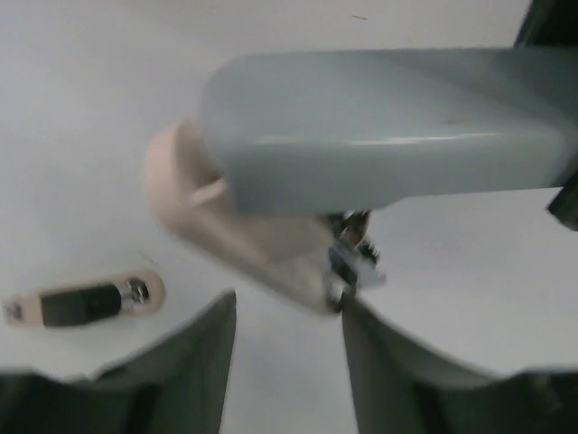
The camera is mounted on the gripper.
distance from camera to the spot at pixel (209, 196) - 0.08 metres
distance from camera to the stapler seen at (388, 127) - 0.06 metres
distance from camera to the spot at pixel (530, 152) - 0.07 metres
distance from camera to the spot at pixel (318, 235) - 0.09 metres
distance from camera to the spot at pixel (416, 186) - 0.07 metres
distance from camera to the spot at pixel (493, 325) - 0.20 metres
